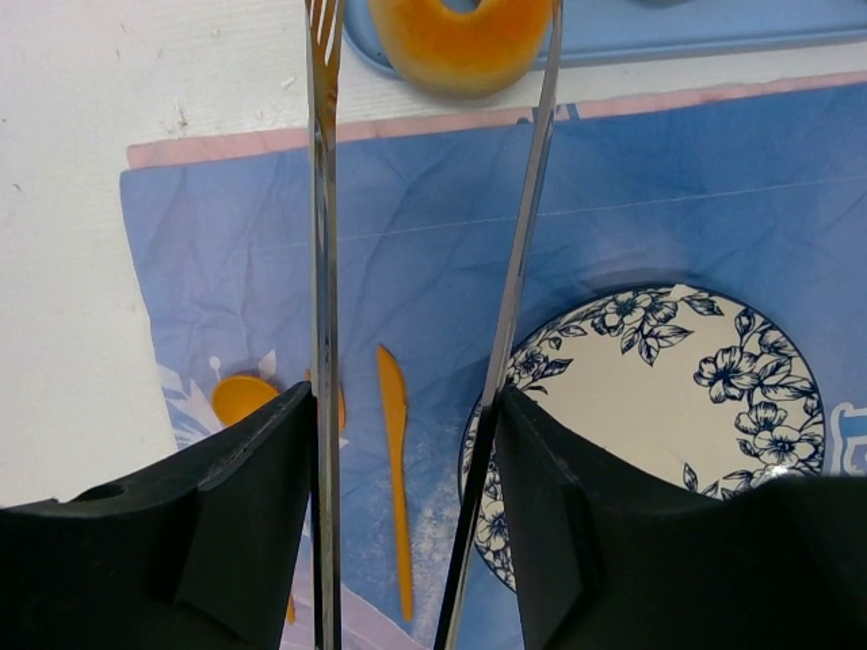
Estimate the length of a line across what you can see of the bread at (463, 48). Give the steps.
Real size ≈ 6.9 cm
Edges: (385, 48), (538, 48)
Apparent size = 538 − 385 = 153 px
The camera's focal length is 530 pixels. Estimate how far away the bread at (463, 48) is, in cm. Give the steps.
Distance = focal length × real size ÷ apparent size = 530 × 6.9 ÷ 153 = 23.9 cm
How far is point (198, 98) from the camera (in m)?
0.270
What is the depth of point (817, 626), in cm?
3.2
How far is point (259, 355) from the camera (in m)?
0.302
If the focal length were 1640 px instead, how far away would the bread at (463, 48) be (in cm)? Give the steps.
Distance = focal length × real size ÷ apparent size = 1640 × 6.9 ÷ 153 = 74.0 cm
